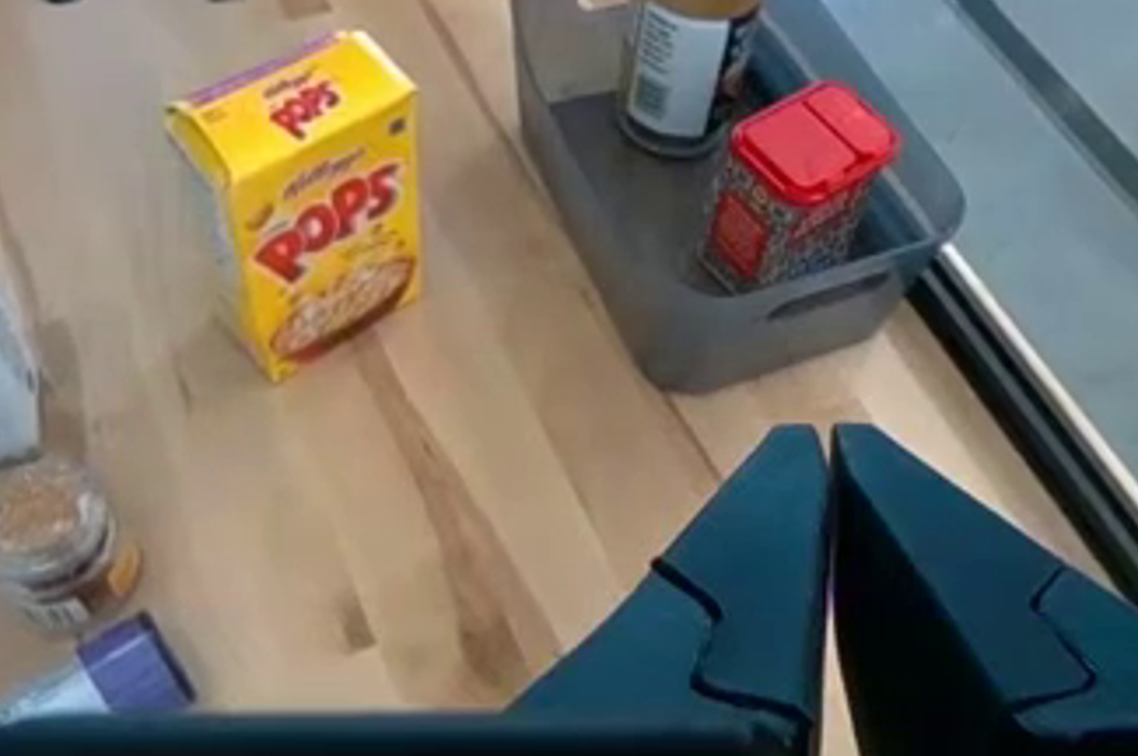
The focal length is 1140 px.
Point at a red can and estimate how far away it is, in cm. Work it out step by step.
Location: (810, 152)
Opposite edges: (726, 156), (858, 222)
Size in pixels = sqrt((858 - 726)^2 + (222 - 156)^2) = 148 px
True size ≈ 6.2 cm
Depth = focal length * true size / size in pixels = 1140 * 6.2 / 148 = 47.8 cm
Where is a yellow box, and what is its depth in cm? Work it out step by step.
Location: (299, 138)
Opposite edges: (213, 237), (413, 173)
Size in pixels = sqrt((413 - 213)^2 + (237 - 173)^2) = 210 px
True size ≈ 7.1 cm
Depth = focal length * true size / size in pixels = 1140 * 7.1 / 210 = 38.5 cm
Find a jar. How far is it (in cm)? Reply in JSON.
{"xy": [50, 544], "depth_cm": 34.4}
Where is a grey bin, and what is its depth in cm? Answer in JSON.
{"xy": [712, 334], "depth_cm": 44.5}
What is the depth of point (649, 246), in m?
0.524
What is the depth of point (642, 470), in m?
0.460
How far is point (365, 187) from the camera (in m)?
0.405
